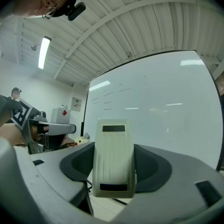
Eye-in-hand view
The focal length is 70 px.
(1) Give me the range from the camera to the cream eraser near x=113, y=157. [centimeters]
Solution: 8.0 cm
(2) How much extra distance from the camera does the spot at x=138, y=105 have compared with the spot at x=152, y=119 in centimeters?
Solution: 6.9 cm
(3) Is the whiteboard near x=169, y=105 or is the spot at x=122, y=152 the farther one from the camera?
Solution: The whiteboard near x=169, y=105
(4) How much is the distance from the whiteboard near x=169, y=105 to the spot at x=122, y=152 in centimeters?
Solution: 39.8 cm
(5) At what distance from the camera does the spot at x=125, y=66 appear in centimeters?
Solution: 54.4 cm
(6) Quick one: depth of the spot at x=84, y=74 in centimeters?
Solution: 216.3 cm
